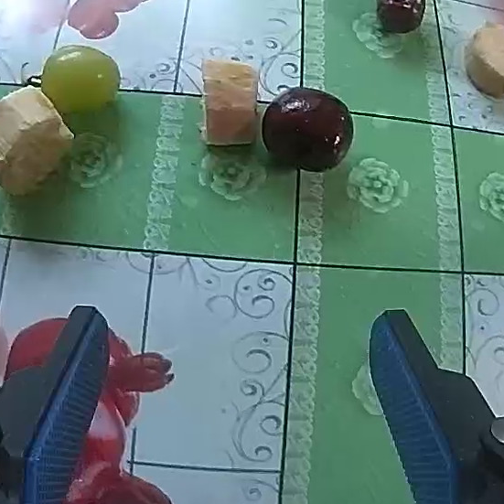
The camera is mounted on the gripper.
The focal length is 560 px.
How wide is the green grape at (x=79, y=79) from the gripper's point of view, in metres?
Side to side, the width of the green grape at (x=79, y=79) is about 0.027m.
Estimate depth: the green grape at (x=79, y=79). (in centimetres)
Seen from the camera, the green grape at (x=79, y=79) lies at a depth of 18.2cm.
